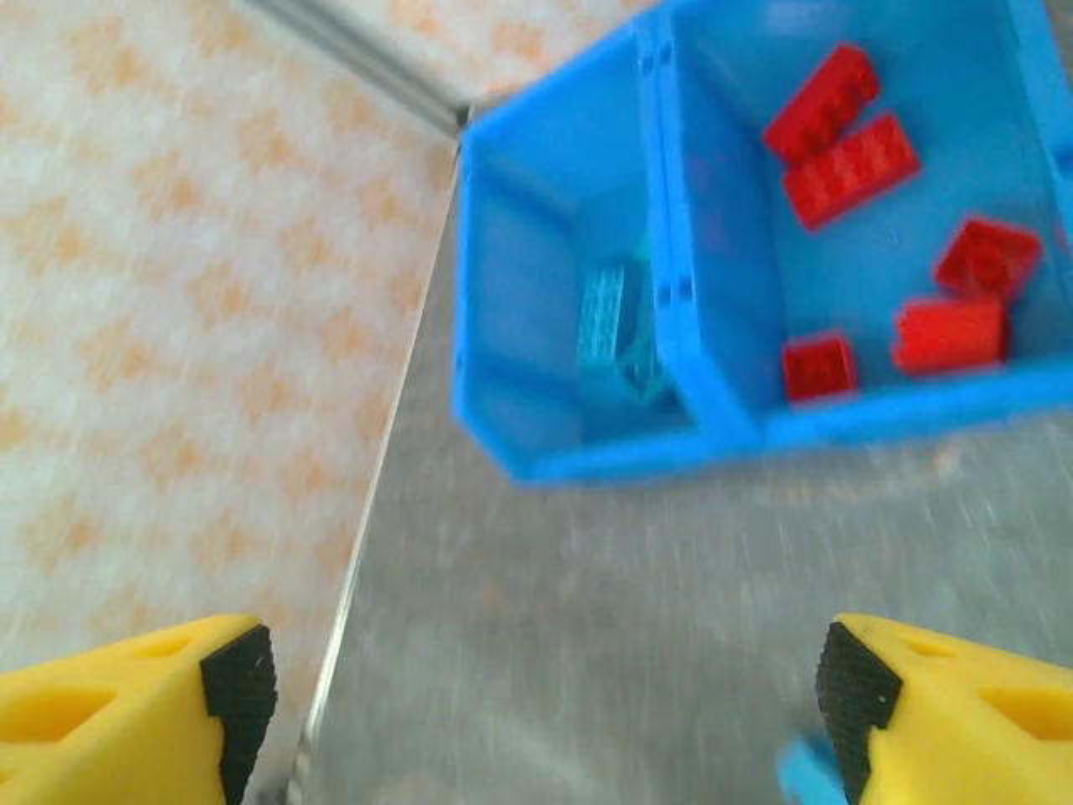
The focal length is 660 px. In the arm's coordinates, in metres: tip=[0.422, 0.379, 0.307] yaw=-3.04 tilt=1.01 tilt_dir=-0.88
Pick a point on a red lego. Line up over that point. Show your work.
Red lego: pixel (844, 84)
Where the gripper would land: (962, 626)
Gap right in the picture ≈ 0.003 m
Gap up in the picture ≈ 0.282 m
Picture right, in the arm's axes = (cos(yaw), sin(yaw)) = (cos(-3.04), sin(-3.04)) = (-0.995, -0.101)
Picture up, in the arm's axes = (-sin(yaw), cos(yaw)) = (0.101, -0.995)
Move = gap right × picture right + gap up × picture up = 0.003 × (-0.995, -0.101) + 0.282 × (0.101, -0.995) = (0.025, -0.281) m
Goal = tip + move = (0.422, 0.379) + (0.025, -0.281) = (0.447, 0.098) m
Distance to move = √(0.025² + (-0.281)²) = 0.282 m
Lined up to begin with (within 0.02 m)? 0.282 ≥ 0.02, so no
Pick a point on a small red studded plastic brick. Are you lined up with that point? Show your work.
Small red studded plastic brick: pixel (817, 364)
Where the gripper would land: (962, 626)
Gap right in the picture ≈ -0.038 m
Gap up in the picture ≈ 0.131 m
Picture right, in the arm's axes = (cos(yaw), sin(yaw)) = (cos(-3.04), sin(-3.04)) = (-0.995, -0.101)
Picture up, in the arm's axes = (-sin(yaw), cos(yaw)) = (0.101, -0.995)
Move = gap right × picture right + gap up × picture up = -0.038 × (-0.995, -0.101) + 0.131 × (0.101, -0.995) = (0.051, -0.127) m
Goal = tip + move = (0.422, 0.379) + (0.051, -0.127) = (0.473, 0.252) m
Distance to move = √(0.051² + (-0.127)²) = 0.137 m
Lined up (within 0.02 m)? 0.137 ≥ 0.02, so no
